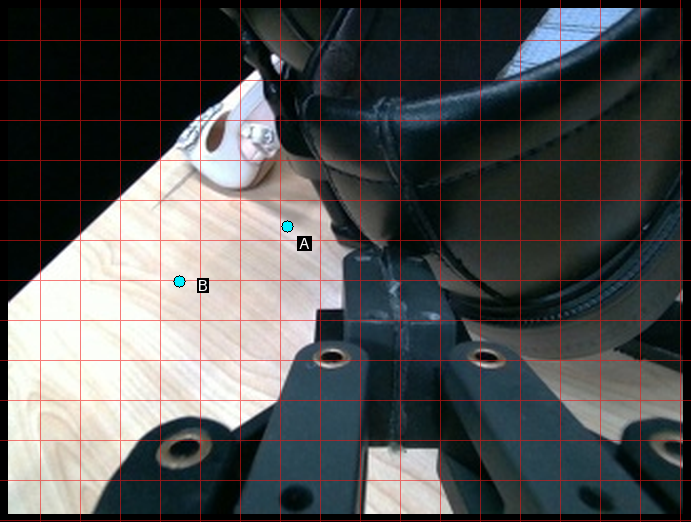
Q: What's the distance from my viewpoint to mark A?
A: 36.7 cm
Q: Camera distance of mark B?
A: 37.6 cm
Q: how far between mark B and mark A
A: 10.0 cm
